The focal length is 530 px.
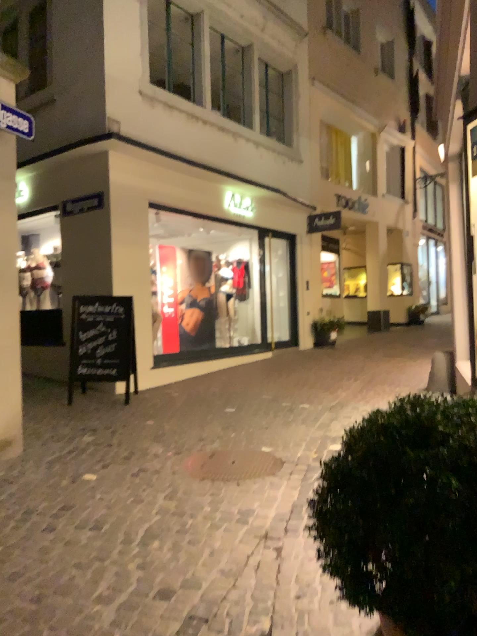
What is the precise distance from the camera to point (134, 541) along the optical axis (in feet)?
8.96

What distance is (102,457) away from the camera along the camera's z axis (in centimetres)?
407

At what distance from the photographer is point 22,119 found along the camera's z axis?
4.06 meters

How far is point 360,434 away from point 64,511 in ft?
7.71

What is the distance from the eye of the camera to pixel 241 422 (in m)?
4.95

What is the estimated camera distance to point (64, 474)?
3715 millimetres

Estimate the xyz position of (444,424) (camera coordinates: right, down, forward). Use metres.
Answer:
(0.47, 0.26, 1.20)

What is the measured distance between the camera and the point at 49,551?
2.63 metres

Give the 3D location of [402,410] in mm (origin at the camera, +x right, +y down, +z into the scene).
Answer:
(408, 244, 1315)

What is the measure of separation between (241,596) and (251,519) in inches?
29.2

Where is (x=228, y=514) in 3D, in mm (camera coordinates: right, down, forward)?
(-51, 1167, 3053)

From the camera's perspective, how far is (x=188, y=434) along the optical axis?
4.63 m

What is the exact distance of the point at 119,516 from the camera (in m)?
3.03

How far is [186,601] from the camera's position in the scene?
2221mm
